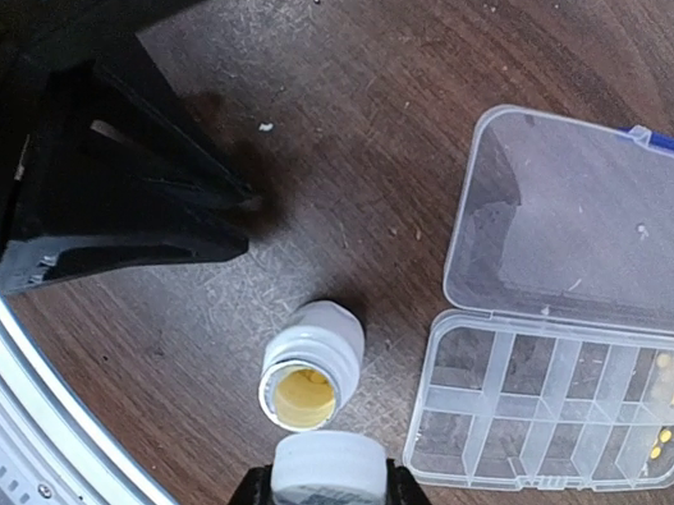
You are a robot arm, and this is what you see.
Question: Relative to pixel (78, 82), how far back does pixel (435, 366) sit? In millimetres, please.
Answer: 60

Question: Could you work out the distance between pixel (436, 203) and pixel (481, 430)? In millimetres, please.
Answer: 83

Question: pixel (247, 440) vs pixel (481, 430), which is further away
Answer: pixel (247, 440)

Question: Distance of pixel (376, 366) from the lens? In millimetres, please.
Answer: 157

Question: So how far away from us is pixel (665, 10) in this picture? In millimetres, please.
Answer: 123

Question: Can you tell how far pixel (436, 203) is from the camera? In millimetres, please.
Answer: 146

